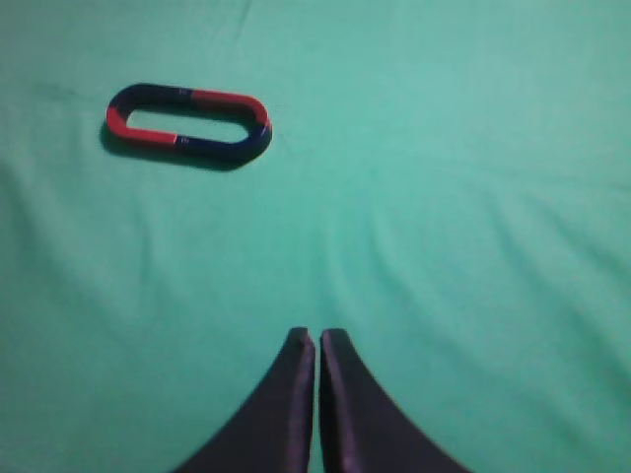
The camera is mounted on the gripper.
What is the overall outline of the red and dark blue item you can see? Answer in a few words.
An elongated, rounded loop
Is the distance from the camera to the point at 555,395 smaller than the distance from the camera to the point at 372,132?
Yes
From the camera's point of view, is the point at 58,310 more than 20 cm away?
Yes
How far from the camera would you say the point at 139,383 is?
About 37.5 cm
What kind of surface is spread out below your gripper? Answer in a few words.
A plain green cloth
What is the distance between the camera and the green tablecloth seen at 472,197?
About 40.9 cm
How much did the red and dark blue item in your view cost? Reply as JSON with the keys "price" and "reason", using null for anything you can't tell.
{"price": null, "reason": "The photo doesn't show what the item cost."}
